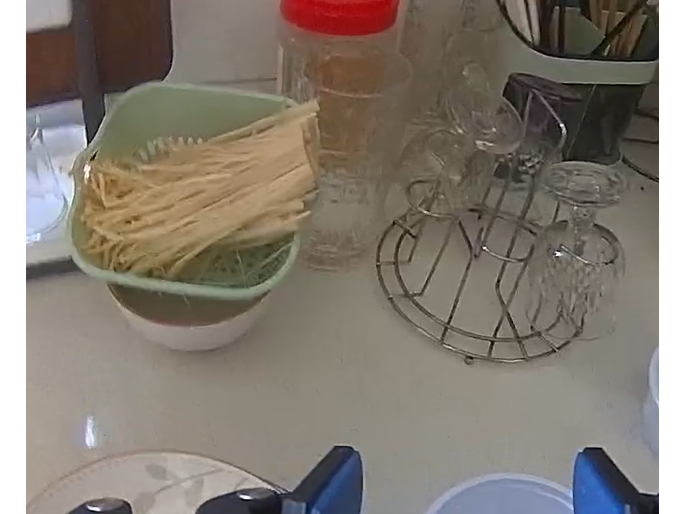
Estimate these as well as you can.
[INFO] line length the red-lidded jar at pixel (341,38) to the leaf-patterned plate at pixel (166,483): 326 mm
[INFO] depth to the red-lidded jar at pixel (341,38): 490 mm
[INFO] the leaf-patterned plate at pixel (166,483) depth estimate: 344 mm
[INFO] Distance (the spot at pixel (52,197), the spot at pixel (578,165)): 391 mm
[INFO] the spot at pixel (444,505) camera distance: 350 mm
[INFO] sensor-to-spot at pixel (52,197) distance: 506 mm
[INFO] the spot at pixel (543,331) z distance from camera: 487 mm
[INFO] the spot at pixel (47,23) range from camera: 365 mm
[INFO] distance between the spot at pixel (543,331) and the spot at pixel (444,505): 184 mm
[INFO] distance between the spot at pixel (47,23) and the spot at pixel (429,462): 354 mm
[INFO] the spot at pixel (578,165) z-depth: 437 mm
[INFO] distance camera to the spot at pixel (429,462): 414 mm
